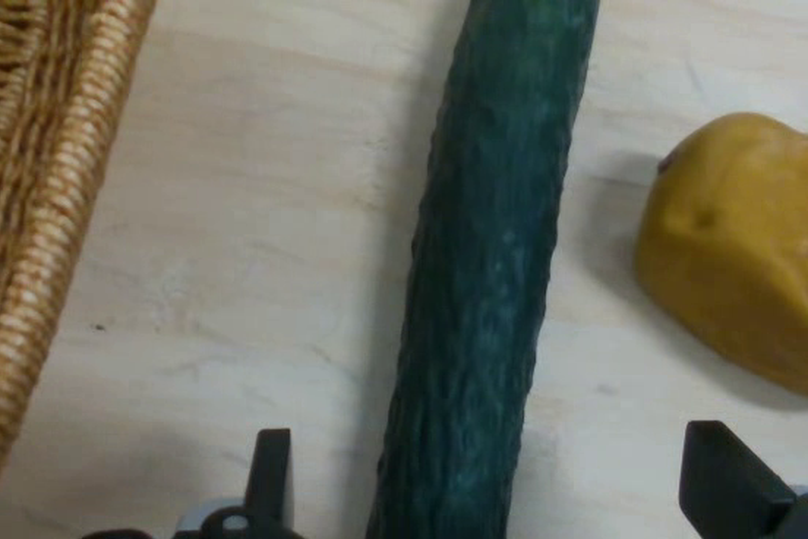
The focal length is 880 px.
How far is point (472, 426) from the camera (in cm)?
21.5
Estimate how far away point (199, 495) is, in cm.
23.4
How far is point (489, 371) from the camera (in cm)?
21.9
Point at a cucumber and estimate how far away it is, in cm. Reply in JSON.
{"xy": [488, 223], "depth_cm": 22.9}
